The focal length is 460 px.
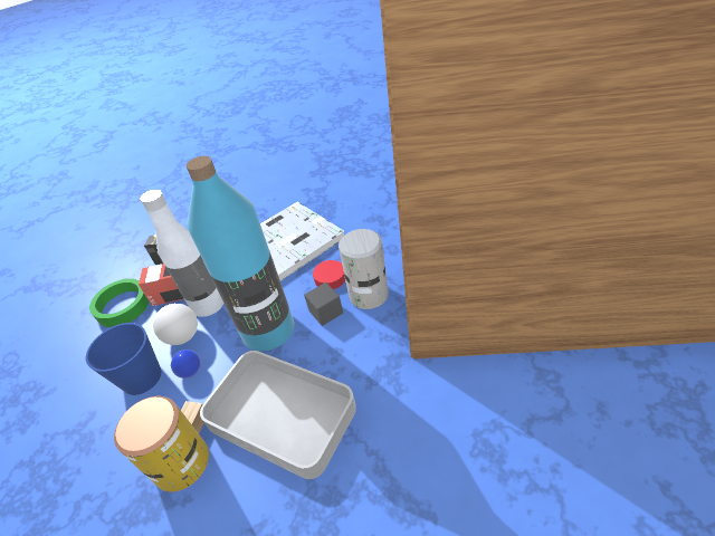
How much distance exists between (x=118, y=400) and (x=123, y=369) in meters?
0.087

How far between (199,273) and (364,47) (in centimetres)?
123.8

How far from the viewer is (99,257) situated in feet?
3.139

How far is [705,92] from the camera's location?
0.399m

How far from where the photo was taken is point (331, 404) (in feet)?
2.097

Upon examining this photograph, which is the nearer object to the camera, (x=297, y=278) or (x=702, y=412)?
(x=702, y=412)

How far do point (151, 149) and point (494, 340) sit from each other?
1.085m

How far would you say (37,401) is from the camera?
0.712m

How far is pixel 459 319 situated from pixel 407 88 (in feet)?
1.059

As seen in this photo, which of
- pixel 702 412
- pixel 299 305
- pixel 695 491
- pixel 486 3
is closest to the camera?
pixel 486 3

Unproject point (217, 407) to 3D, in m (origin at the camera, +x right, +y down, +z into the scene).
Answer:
(-0.198, 0.196, 0.656)

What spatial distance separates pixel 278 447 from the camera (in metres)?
0.605

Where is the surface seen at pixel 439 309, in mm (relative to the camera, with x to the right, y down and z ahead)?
(107, 54, 603)

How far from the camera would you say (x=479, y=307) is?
598mm

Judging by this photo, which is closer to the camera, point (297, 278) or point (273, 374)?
point (273, 374)

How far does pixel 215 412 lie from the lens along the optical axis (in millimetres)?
654

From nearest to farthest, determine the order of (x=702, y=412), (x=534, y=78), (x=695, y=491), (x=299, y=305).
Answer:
(x=534, y=78), (x=695, y=491), (x=702, y=412), (x=299, y=305)

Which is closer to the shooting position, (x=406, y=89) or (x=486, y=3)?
(x=486, y=3)

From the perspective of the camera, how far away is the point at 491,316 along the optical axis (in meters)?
0.610

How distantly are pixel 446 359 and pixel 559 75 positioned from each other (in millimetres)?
408

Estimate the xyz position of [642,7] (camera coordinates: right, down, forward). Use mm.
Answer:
(218, -200, 355)

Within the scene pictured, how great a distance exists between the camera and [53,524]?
1.881ft

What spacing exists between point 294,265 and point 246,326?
0.188 meters
